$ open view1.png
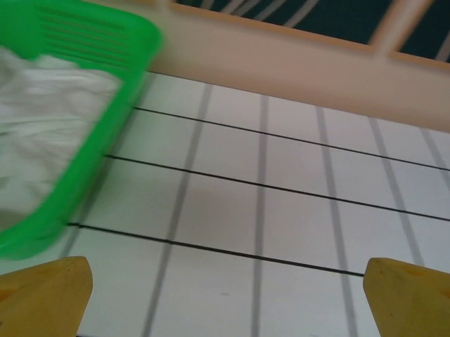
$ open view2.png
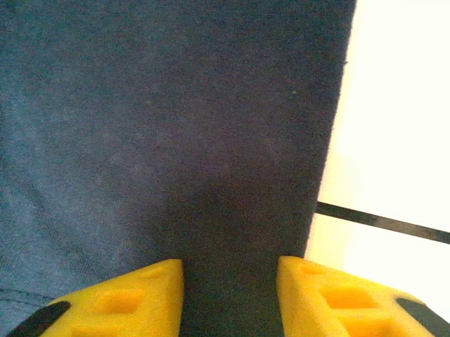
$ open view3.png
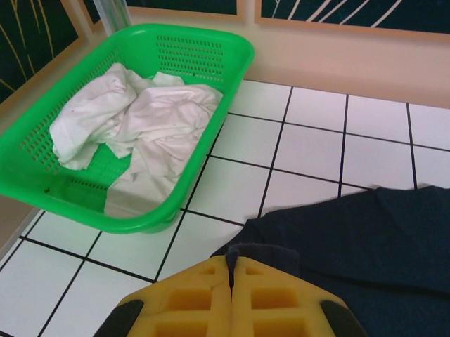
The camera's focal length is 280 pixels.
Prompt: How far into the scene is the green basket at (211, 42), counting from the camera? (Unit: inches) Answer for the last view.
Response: 18.9 inches

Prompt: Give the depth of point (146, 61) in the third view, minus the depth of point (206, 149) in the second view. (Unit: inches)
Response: 17.4 inches

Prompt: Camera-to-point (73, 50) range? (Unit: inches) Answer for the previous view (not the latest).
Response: 3.6 inches

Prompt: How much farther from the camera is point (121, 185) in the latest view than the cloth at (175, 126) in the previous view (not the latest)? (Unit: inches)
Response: 12.1 inches

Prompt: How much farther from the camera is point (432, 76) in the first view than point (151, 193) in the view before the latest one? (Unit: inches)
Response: 13.9 inches

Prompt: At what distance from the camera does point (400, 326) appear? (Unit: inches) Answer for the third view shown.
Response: 11.2 inches

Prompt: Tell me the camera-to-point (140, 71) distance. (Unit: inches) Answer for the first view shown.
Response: 12.9 inches

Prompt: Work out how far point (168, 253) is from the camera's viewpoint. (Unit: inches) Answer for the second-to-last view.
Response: 3.8 inches

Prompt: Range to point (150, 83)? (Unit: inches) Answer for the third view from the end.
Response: 18.2 inches

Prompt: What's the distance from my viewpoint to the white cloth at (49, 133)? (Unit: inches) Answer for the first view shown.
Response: 12.4 inches

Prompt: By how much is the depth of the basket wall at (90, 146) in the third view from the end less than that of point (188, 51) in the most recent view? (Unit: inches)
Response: 10.2 inches

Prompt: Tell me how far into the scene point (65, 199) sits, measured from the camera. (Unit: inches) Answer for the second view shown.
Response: 3.9 inches

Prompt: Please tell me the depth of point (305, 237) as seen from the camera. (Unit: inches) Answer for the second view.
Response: 3.6 inches

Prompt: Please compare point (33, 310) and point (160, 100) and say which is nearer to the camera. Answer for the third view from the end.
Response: point (33, 310)

